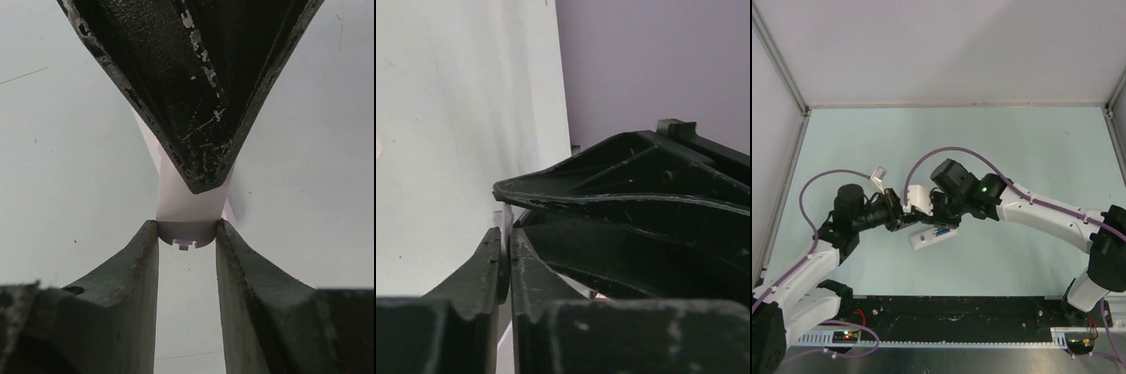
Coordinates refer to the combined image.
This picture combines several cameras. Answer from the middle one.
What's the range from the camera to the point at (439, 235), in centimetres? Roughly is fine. 34 centimetres
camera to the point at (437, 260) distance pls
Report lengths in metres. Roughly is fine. 0.34 metres
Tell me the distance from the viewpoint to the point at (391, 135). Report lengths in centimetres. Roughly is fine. 28 centimetres
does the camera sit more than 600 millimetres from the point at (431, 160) No
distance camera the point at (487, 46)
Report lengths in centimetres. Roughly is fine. 43 centimetres
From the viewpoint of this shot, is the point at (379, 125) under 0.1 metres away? No
